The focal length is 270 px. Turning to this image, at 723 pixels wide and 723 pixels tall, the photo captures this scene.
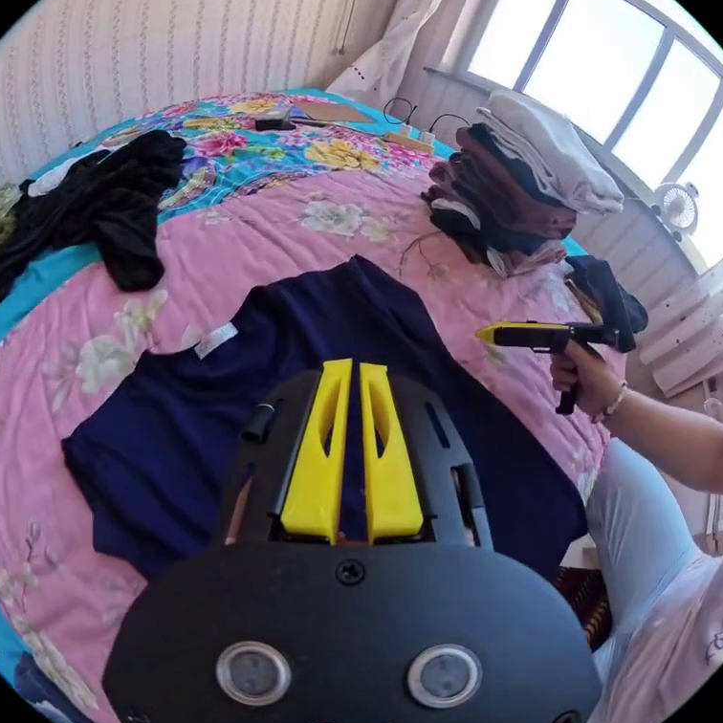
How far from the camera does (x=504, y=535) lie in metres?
0.284

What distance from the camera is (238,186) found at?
0.514 metres

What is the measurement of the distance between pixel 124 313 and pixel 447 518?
460 millimetres

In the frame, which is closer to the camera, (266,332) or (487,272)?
(266,332)

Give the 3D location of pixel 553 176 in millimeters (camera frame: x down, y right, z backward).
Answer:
(-353, 366, -361)

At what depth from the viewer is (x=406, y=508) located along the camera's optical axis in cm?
6.4

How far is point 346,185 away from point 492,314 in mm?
463

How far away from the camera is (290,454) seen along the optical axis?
0.249 feet

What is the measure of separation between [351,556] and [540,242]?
2.347ft

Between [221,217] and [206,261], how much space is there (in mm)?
136

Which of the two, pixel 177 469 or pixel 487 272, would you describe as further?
pixel 487 272

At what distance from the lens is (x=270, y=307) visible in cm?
36.3

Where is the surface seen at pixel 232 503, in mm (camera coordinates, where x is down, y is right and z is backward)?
(39, -35, -63)

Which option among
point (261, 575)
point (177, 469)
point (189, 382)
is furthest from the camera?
point (189, 382)

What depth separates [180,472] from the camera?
0.244 meters

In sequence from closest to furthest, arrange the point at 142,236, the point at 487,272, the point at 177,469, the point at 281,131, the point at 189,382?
the point at 177,469 < the point at 189,382 < the point at 142,236 < the point at 487,272 < the point at 281,131

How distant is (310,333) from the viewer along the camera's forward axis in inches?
14.12

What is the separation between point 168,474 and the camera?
23.8cm

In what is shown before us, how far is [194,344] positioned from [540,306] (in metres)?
0.688

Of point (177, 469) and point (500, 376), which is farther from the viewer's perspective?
point (500, 376)

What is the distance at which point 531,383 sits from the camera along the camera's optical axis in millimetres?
420

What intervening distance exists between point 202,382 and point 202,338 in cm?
6.5

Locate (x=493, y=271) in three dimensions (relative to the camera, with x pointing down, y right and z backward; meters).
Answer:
(-0.210, 0.307, -0.561)
